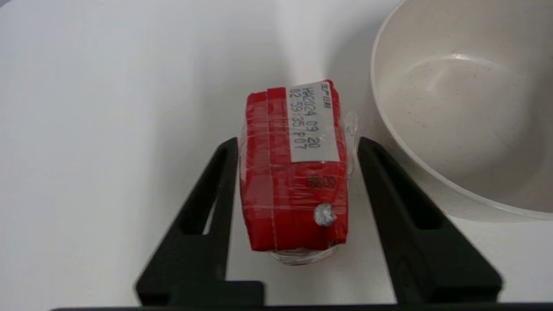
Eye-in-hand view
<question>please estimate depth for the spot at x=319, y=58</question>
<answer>Approximately 19.4 centimeters.</answer>
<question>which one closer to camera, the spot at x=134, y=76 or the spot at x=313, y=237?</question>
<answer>The spot at x=313, y=237.</answer>
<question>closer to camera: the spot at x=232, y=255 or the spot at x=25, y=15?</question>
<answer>The spot at x=232, y=255.</answer>
